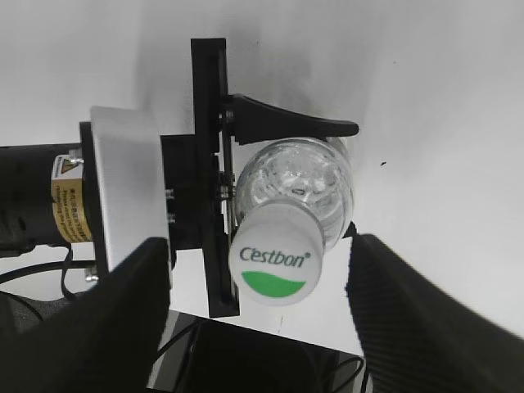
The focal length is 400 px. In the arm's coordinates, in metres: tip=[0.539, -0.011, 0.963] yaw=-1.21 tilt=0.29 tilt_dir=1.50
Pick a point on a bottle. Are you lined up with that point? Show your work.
Bottle: pixel (309, 213)
Where the gripper would land: (268, 248)
Offset right in the picture ≈ 0.011 m
Offset up in the picture ≈ 0.006 m
Picture right, in the arm's axes = (cos(yaw), sin(yaw)) = (cos(-1.21), sin(-1.21)) = (0.353, -0.936)
Picture up, in the arm's axes = (-sin(yaw), cos(yaw)) = (0.936, 0.353)
Move = offset right * picture right + offset up * picture up = 0.011 * (0.353, -0.936) + 0.006 * (0.936, 0.353) = (0.009, -0.008) m
Target = tip + move = (0.539, -0.011) + (0.009, -0.008) = (0.548, -0.019) m
Distance to move = sqrt(0.009^2 + (-0.008)^2) = 0.012 m
Lined up (within 0.02 m)? 0.012 < 0.02, so yes
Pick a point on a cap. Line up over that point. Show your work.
Cap: pixel (277, 247)
Where the gripper would land: (268, 248)
Offset right in the picture ≈ 0.002 m
Offset up in the picture ≈ 0.000 m
Picture right, in the arm's axes = (cos(yaw), sin(yaw)) = (cos(-1.21), sin(-1.21)) = (0.353, -0.936)
Picture up, in the arm's axes = (-sin(yaw), cos(yaw)) = (0.936, 0.353)
Move = offset right * picture right + offset up * picture up = 0.002 * (0.353, -0.936) + 0.000 * (0.936, 0.353) = (0.001, -0.002) m
Target = tip + move = (0.539, -0.011) + (0.001, -0.002) = (0.540, -0.013) m
Distance to move = sqrt(0.001^2 + (-0.002)^2) = 0.002 m
Lined up to begin with (within 0.02 m)? 0.002 < 0.02, so yes
